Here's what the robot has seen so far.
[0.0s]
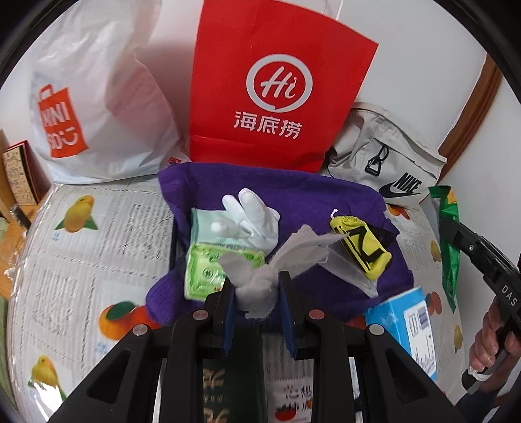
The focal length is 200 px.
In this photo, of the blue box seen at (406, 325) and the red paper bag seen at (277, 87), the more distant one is the red paper bag.
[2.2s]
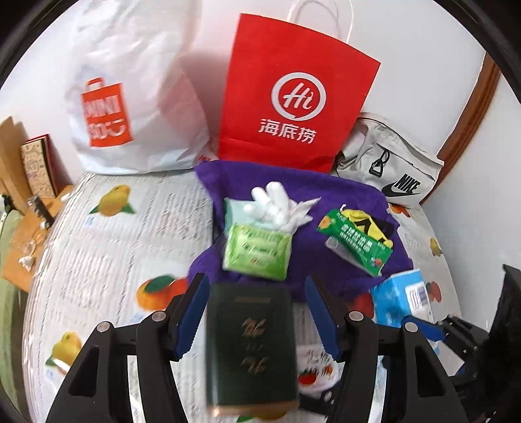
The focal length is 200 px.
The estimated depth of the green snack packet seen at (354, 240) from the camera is 0.284 m.
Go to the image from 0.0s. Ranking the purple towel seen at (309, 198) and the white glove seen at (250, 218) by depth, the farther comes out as the purple towel.
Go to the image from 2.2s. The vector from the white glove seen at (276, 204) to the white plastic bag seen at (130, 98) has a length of 0.233 m.
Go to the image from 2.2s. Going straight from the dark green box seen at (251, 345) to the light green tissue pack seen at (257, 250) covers 0.102 m.
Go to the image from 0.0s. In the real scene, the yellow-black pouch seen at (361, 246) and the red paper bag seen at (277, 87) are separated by 0.247 m, point to point.
